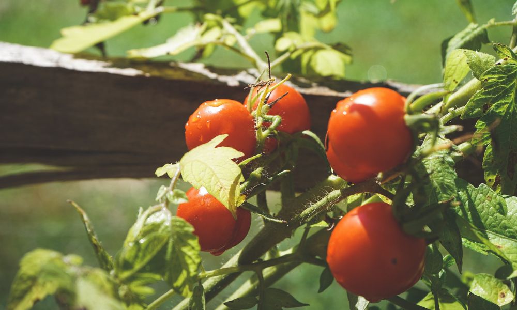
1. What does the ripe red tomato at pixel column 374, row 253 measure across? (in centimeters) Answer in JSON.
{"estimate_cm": 5.9}
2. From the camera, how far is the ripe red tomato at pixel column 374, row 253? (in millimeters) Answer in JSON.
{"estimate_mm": 447}
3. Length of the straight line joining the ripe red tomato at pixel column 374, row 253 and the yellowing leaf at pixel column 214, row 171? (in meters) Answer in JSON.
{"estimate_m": 0.113}
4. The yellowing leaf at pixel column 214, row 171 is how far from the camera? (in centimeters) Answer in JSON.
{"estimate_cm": 47.8}
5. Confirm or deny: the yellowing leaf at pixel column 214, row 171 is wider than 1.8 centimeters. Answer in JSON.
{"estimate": true}
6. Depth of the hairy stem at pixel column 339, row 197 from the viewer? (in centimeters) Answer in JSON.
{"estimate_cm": 50.1}
